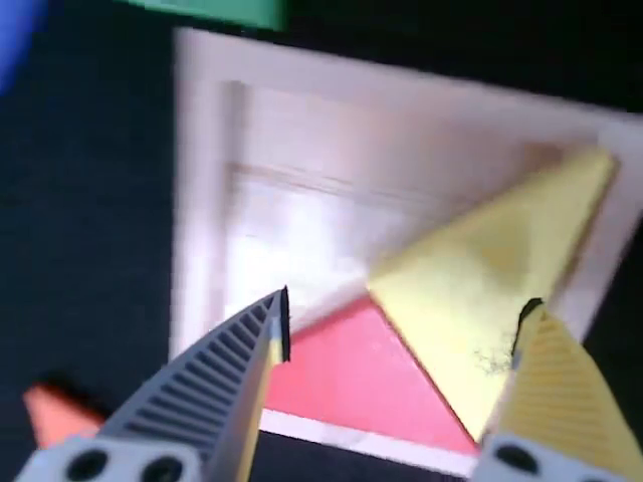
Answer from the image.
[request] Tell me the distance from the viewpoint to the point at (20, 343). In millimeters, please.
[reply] 168 mm
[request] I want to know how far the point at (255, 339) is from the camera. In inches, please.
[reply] 4.2 in
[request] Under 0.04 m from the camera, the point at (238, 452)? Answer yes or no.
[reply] no
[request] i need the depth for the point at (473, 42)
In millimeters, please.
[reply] 116 mm
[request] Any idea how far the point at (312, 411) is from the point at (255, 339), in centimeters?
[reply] 6.8 cm
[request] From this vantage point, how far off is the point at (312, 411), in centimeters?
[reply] 16.2 cm
